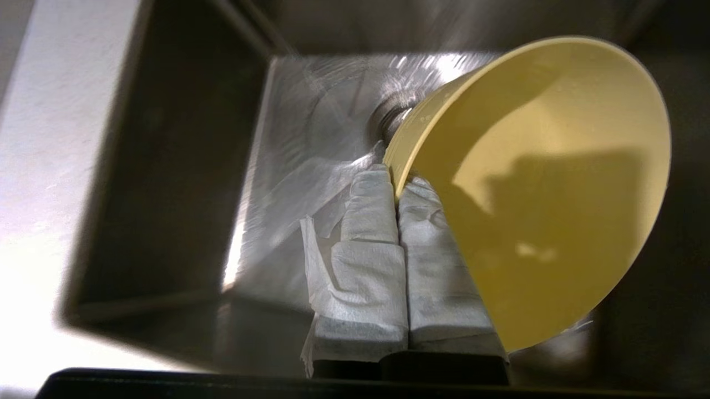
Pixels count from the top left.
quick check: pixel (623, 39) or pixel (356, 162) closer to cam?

Looks like pixel (623, 39).

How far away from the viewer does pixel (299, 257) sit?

Roughly 48.9 centimetres from the viewpoint.

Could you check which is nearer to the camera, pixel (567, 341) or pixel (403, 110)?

Pixel (567, 341) sits closer.

